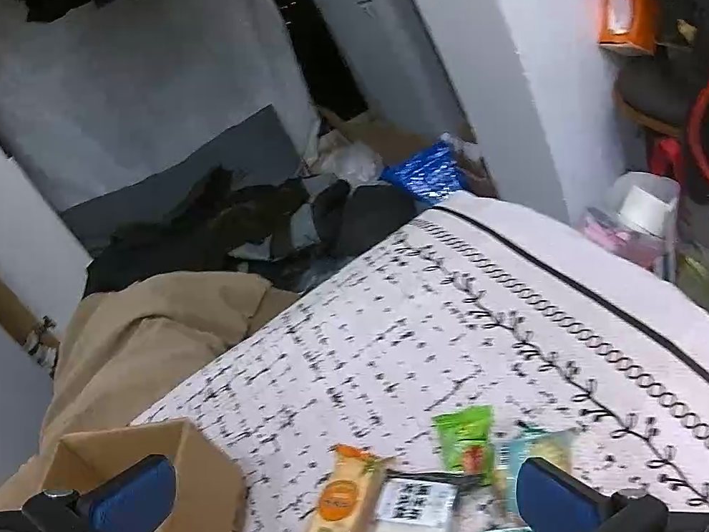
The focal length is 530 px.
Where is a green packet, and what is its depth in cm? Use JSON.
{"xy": [462, 432], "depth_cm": 32.4}
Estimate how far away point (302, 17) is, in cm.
170.6
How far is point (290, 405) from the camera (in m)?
0.46
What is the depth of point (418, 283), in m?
0.48
